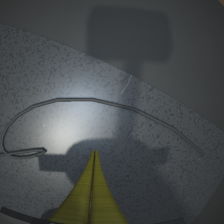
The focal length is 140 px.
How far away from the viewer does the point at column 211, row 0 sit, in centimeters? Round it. ~15 cm
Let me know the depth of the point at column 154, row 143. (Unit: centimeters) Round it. ~15 cm
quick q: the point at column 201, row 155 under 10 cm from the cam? no
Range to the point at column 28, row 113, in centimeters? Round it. ~12 cm
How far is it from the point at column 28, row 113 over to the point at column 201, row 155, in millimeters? ~218 mm
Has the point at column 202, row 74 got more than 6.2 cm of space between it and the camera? yes
